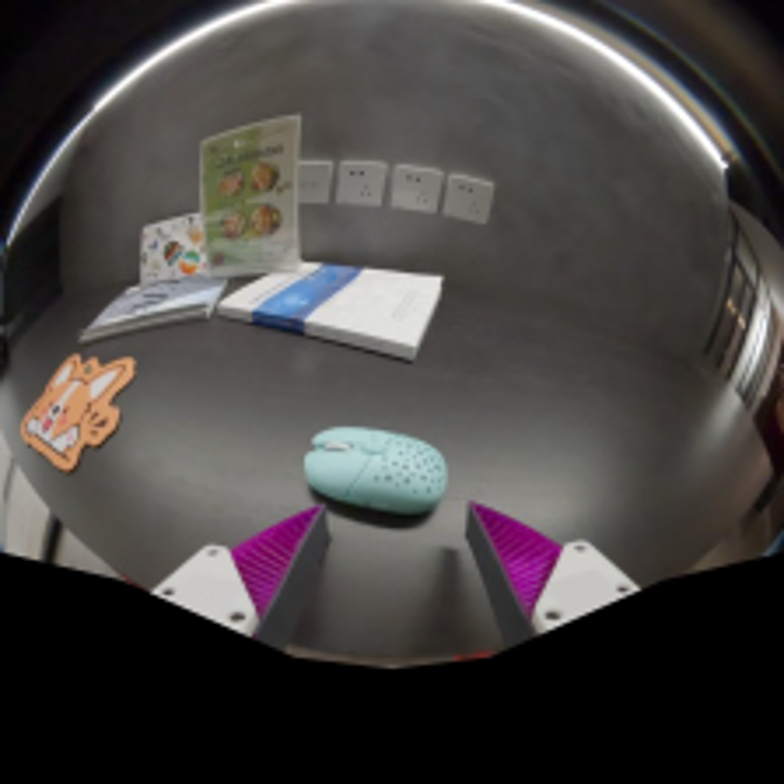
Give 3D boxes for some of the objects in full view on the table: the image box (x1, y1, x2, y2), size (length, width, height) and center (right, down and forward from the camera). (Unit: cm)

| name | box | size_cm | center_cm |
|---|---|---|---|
| mint green computer mouse | [304, 427, 448, 514] | [9.8, 5.0, 3.3] | [-1.2, 5.8, 21.2] |

